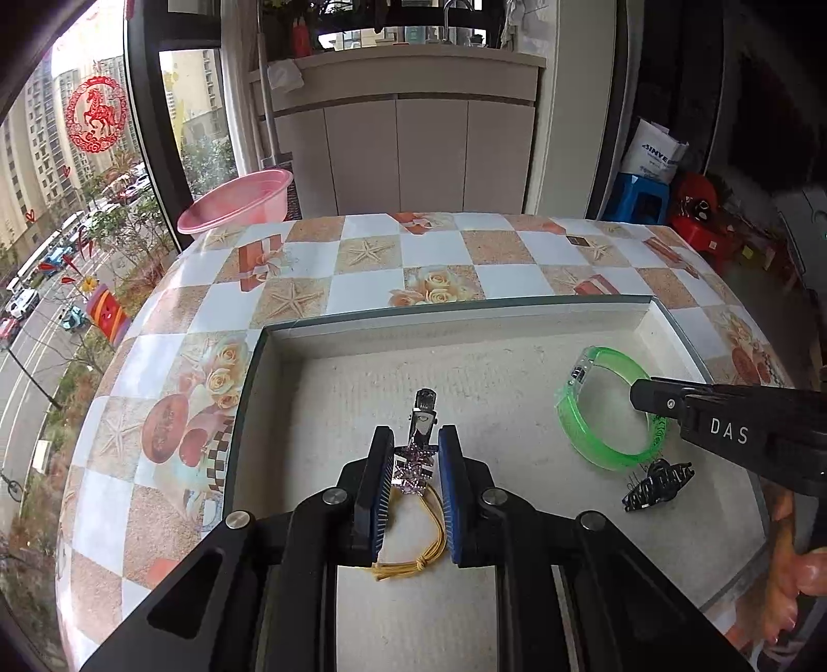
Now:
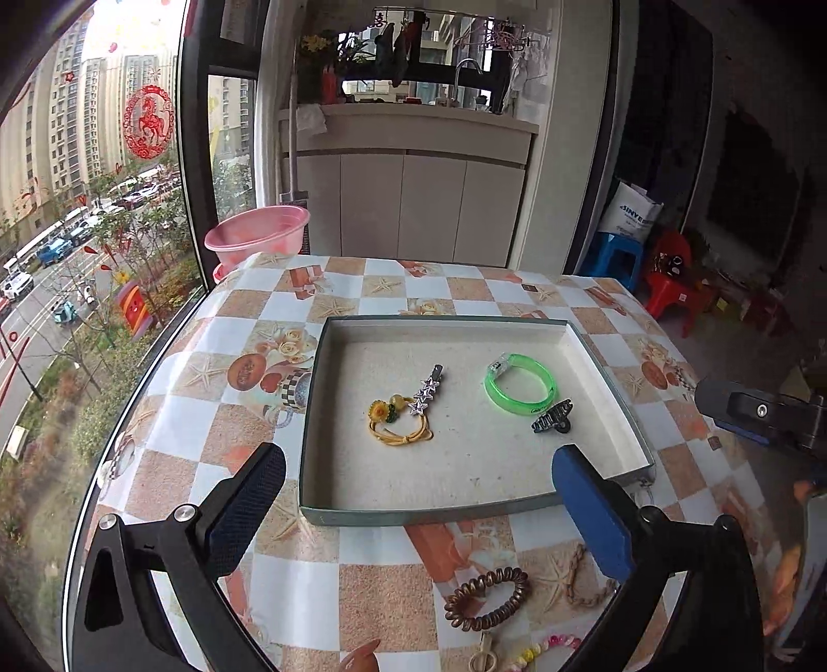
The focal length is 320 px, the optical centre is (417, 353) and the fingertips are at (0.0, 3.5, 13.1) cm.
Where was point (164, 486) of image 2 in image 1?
[97, 603]
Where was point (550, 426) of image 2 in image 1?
[652, 500]
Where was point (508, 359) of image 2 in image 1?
[592, 357]
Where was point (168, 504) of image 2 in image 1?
[105, 628]
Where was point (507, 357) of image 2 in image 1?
[590, 356]
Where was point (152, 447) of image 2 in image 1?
[77, 548]
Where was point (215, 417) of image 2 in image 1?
[130, 509]
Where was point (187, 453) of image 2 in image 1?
[109, 561]
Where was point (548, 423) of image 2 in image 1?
[648, 494]
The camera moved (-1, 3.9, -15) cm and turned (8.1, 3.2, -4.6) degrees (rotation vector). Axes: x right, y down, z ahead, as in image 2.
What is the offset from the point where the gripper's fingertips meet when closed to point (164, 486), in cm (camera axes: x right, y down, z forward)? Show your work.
Match in image 1: (97, 603)
Lens distortion: too large to triangulate
Depth ≈ 18.3 cm
Right of the camera ≈ -20.7 cm
Down from the camera ≈ 10.9 cm
From the fingertips = (right, down, depth) - fingertips = (-20.7, 10.9, 18.3) - (0.0, 3.5, 13.1) = (-20.7, 7.4, 5.2) cm
Between the fingers? no
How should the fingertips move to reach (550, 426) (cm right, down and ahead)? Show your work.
Match in image 1: (652, 500)
Lens distortion: too large to triangulate
Depth ≈ 26.6 cm
Right of the camera ≈ 12.0 cm
Down from the camera ≈ 6.6 cm
From the fingertips = (right, down, depth) - fingertips = (12.0, 6.6, 26.6) - (0.0, 3.5, 13.1) = (12.0, 3.1, 13.5) cm
Between the fingers? no
